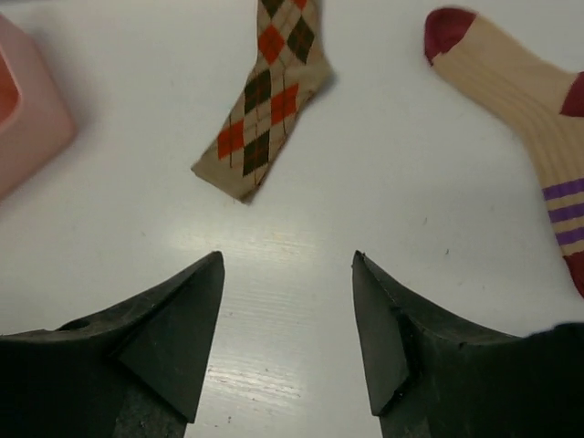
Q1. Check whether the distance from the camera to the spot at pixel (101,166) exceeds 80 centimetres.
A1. No

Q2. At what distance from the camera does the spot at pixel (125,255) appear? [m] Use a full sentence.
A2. The camera is separated from the spot at pixel (125,255) by 0.421 metres.

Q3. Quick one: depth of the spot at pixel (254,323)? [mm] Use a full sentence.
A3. From the lens, the spot at pixel (254,323) is about 371 millimetres away.

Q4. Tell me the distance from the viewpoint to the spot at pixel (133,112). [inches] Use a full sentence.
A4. Measured from the camera, the spot at pixel (133,112) is 17.9 inches away.

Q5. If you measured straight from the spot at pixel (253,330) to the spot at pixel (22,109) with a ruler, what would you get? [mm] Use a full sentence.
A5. distance from the spot at pixel (253,330) to the spot at pixel (22,109) is roughly 355 millimetres

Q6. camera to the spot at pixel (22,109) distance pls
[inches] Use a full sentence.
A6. From the viewpoint of this photo, the spot at pixel (22,109) is 15.6 inches away.

